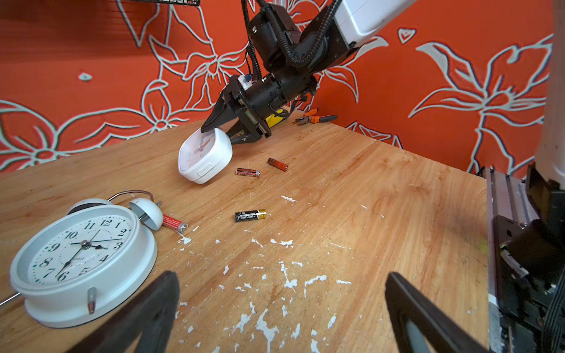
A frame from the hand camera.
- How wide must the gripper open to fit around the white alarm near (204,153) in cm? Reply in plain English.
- 10.1 cm, roughly.
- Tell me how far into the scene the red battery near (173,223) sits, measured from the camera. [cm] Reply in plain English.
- It's roughly 29.0 cm from the lens.
